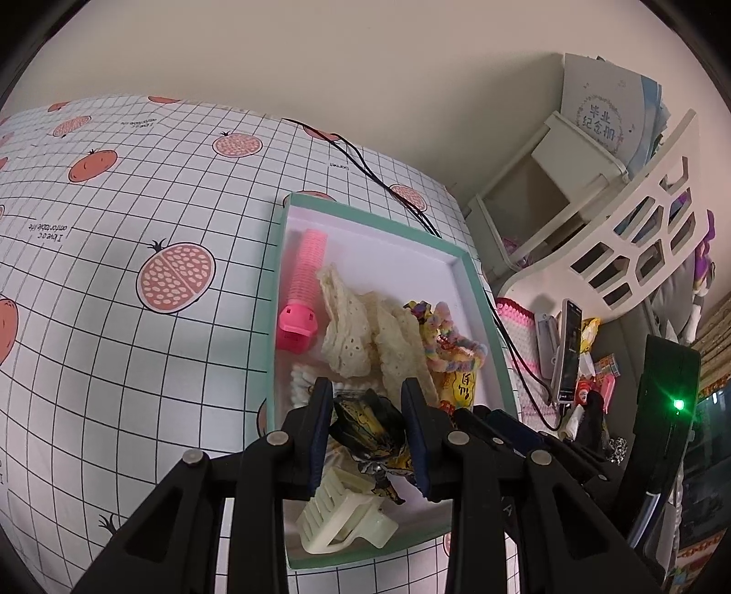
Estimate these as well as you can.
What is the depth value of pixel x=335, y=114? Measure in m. Approx. 0.391 meters.
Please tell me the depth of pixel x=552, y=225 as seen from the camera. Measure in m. Approx. 0.351 meters.
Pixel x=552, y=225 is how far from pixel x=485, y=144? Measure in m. Approx. 0.222 meters.
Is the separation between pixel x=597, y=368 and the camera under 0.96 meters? Yep.
